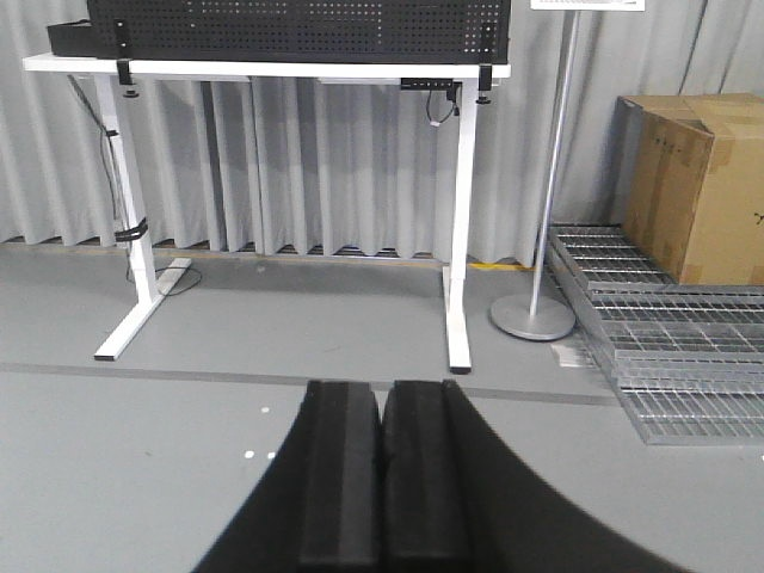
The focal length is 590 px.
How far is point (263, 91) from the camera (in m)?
2.126
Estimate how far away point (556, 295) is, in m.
2.141
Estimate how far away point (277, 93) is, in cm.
213.3
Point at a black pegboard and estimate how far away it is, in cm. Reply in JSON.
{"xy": [264, 30], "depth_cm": 140.6}
